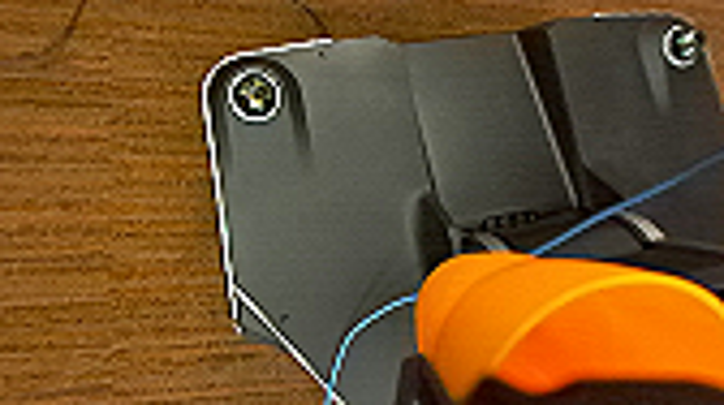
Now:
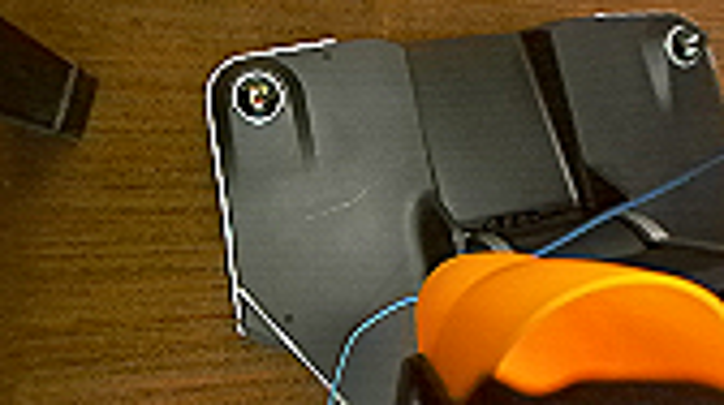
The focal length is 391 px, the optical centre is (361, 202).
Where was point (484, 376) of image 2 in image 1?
on the gripper
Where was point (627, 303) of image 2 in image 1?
on the gripper
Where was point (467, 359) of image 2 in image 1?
on the gripper
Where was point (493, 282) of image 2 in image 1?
on the gripper
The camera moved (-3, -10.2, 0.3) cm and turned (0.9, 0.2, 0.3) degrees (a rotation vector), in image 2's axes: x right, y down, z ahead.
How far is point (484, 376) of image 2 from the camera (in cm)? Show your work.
In image 1: it moves with the camera, so can't triangulate
Depth ≈ 10.5 cm
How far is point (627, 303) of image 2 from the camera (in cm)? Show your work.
In image 1: it moves with the camera, so can't triangulate
Depth ≈ 12.8 cm
